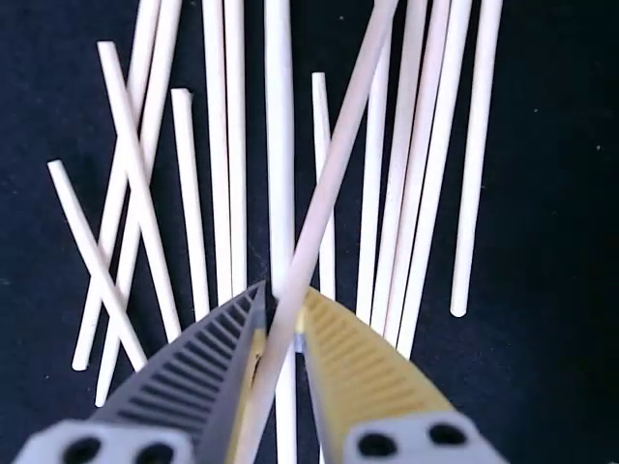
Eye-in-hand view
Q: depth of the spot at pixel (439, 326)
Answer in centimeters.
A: 17.1
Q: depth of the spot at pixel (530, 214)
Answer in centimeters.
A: 15.2
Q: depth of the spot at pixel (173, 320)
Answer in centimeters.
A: 17.2
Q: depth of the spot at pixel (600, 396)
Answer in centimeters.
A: 17.6
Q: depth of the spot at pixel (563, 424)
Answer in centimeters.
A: 18.2
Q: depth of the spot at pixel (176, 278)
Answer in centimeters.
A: 17.1
